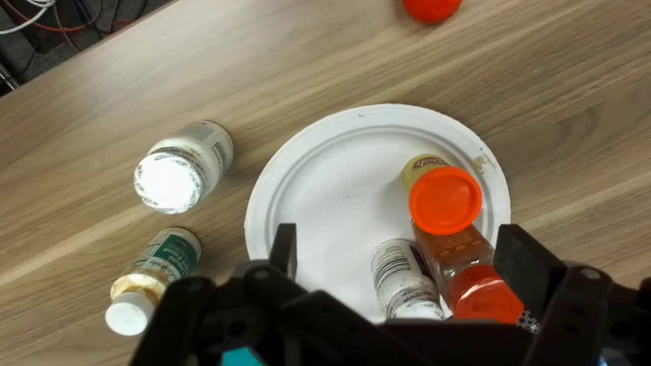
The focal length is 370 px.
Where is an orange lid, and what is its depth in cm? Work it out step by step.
Position in the image: (446, 192)
Edge pixels: (409, 201), (481, 201)
Size in pixels = 481 - 409 = 72 px
Physical size ≈ 5.0 cm
Distance from the camera = focal length · physical size / size in pixels = 370 · 5.0 / 72 = 25.7 cm
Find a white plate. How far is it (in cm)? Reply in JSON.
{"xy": [328, 188], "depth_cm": 31.1}
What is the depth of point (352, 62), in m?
0.279
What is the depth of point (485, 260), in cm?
23.9
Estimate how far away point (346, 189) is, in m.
0.311
